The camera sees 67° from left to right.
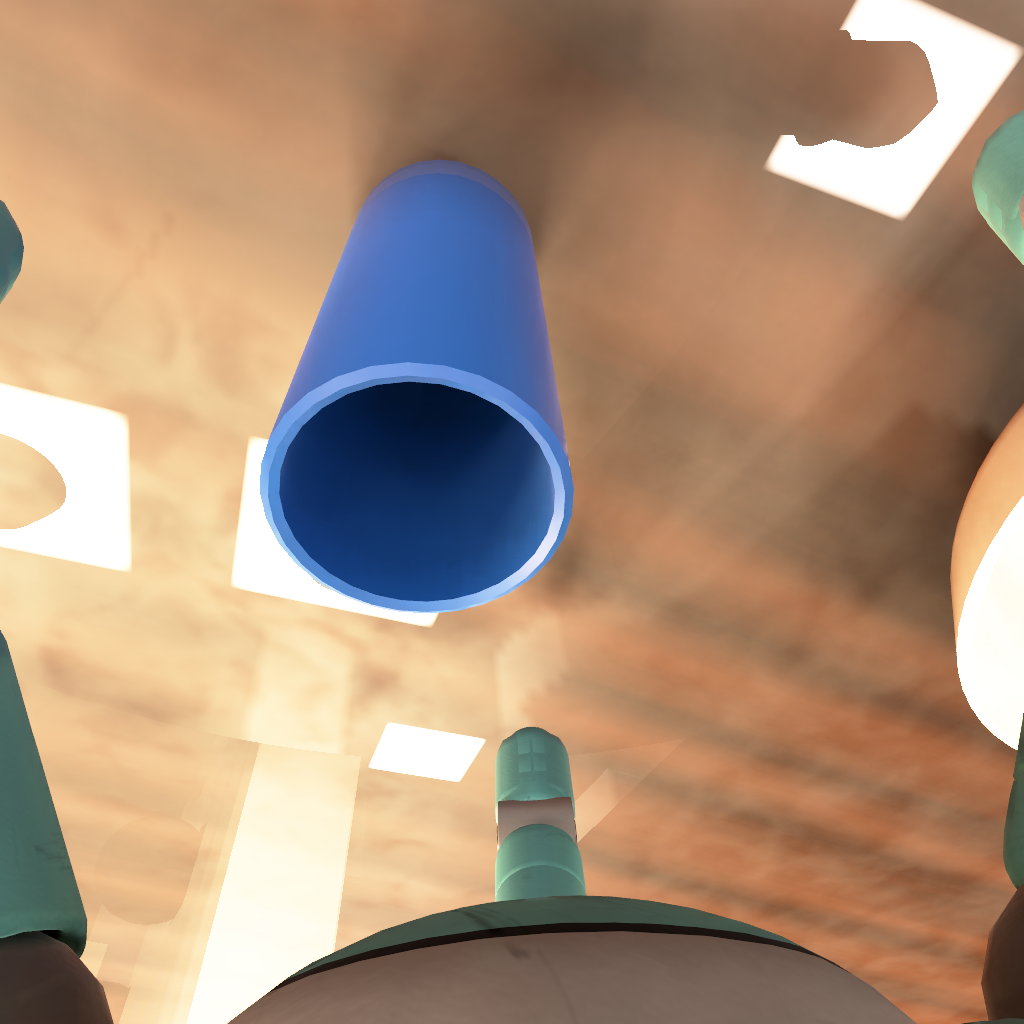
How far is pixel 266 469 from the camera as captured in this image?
0.326 ft

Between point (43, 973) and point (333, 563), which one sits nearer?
point (43, 973)

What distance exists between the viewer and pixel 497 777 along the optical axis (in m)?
0.218

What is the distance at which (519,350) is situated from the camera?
0.106 m

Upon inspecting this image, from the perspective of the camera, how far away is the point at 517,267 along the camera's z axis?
0.440 feet

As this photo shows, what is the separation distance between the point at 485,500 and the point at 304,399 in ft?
0.147

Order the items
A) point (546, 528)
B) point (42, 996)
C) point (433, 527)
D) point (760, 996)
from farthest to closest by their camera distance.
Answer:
point (433, 527)
point (546, 528)
point (42, 996)
point (760, 996)

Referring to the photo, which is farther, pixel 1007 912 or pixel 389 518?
pixel 389 518

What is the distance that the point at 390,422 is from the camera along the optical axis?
15.1 cm

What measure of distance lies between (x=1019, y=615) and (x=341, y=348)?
23.0cm

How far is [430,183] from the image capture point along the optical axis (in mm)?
152

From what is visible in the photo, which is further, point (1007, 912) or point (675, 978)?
point (1007, 912)

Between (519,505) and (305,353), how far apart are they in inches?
1.56

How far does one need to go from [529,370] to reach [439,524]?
37 mm

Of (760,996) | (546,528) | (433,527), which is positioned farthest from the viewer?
(433,527)

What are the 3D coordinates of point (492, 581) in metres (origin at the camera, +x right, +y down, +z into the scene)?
(-0.003, 0.010, 0.115)

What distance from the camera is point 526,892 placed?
17.3 centimetres

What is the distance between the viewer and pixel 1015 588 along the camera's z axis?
231 millimetres

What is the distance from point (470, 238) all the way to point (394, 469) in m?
0.042

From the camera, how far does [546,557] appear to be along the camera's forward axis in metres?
0.110

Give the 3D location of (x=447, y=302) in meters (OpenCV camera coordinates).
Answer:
(-0.009, -0.029, 0.107)

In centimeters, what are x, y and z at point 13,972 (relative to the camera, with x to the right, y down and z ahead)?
(-3.6, 3.3, 5.5)

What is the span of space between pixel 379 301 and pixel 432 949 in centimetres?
9.0
